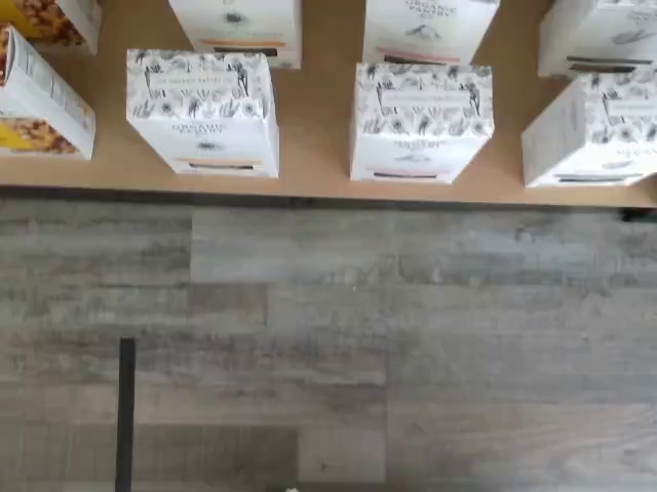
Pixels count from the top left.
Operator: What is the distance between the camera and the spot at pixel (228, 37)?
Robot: ~661 mm
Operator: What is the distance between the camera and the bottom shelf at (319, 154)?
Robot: ~725 mm
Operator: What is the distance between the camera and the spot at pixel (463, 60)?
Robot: ~677 mm
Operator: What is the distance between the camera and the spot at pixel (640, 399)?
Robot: ~758 mm
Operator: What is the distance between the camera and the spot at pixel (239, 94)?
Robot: ~537 mm
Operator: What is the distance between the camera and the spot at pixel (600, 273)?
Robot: ~781 mm
